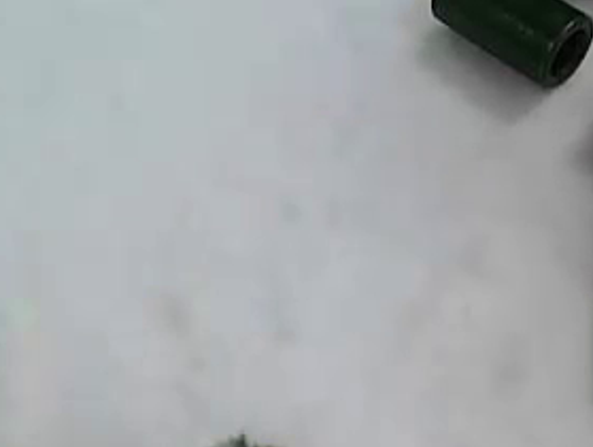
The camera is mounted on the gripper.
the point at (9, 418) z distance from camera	21 cm.
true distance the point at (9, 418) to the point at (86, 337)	2 cm.
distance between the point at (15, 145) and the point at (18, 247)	3 cm.
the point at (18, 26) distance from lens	26 cm.
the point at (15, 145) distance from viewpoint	24 cm.
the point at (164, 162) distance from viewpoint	23 cm.
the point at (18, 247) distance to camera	23 cm.
